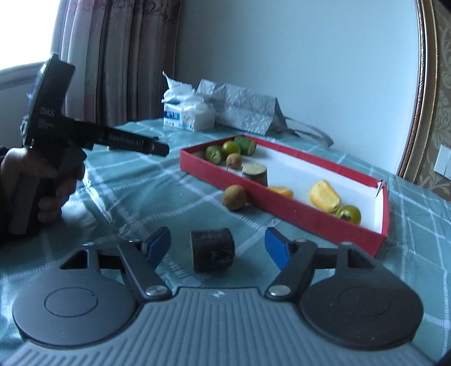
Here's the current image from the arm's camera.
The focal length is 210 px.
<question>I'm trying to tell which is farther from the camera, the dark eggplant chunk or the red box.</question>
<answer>The red box.</answer>
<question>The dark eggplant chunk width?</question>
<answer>1.3 inches.</answer>
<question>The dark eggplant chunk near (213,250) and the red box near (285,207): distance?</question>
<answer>4.5 inches.</answer>
